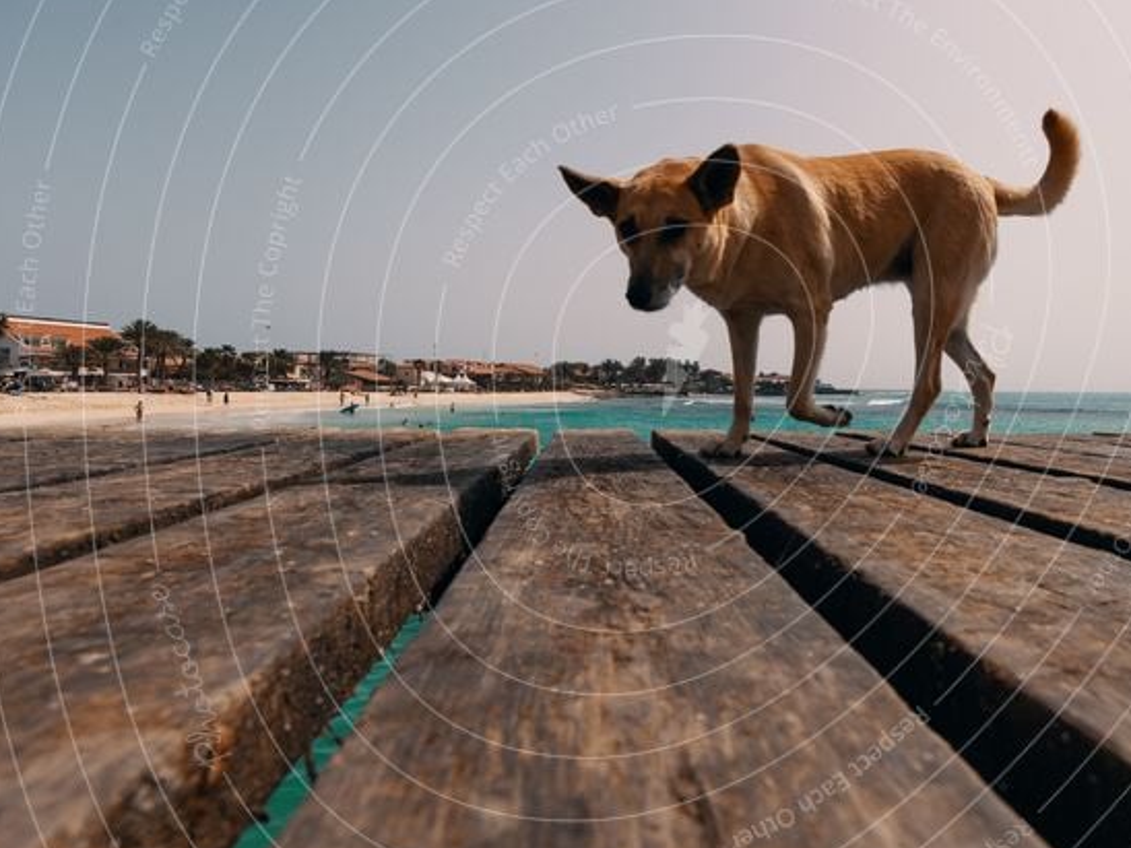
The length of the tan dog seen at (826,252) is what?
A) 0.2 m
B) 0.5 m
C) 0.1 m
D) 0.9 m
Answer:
D
